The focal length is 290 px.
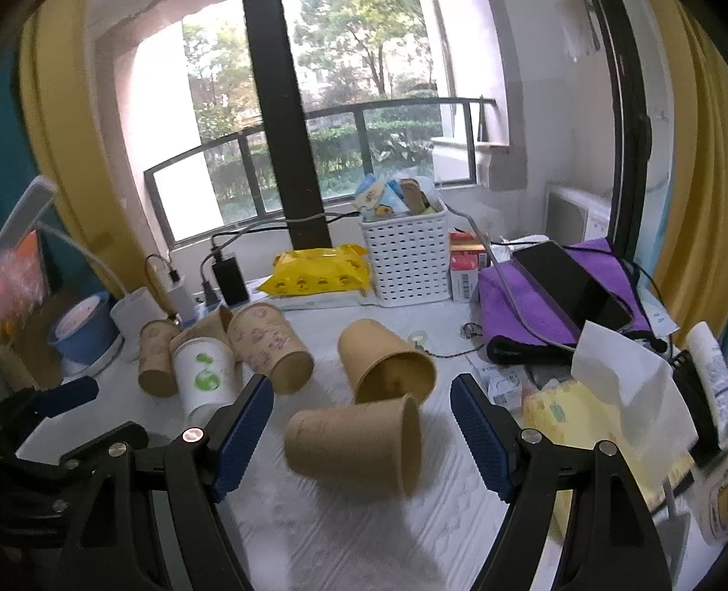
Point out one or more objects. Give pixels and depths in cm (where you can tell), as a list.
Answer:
- yellow packet (319, 271): 36.4 cm
- white table (366, 547): 13.9 cm
- tissue pack (615, 391)
- plain brown cup (356, 450): 15.0 cm
- white basket (406, 259): 32.9 cm

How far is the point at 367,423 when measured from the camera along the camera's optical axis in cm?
15.8

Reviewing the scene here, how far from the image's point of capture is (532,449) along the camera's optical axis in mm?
64

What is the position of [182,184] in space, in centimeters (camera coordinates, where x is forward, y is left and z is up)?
(155.9, 121.0, 74.6)

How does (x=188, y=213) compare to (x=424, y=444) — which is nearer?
(x=424, y=444)

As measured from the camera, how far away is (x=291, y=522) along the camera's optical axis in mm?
159

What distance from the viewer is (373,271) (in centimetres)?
34.6

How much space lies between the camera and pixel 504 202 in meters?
1.797

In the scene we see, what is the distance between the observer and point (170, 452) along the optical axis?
6.0 centimetres

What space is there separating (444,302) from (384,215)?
13.0 centimetres

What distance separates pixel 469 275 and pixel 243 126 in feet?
6.030

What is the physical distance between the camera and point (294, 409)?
25.5 centimetres

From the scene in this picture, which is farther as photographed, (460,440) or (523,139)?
(523,139)

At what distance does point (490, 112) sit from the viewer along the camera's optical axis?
5.290 ft

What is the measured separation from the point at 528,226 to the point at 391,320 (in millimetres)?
1998

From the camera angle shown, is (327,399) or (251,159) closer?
(327,399)

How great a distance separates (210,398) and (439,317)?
25.8 cm

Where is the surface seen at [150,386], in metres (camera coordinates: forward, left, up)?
(0.267, 0.257, -0.109)
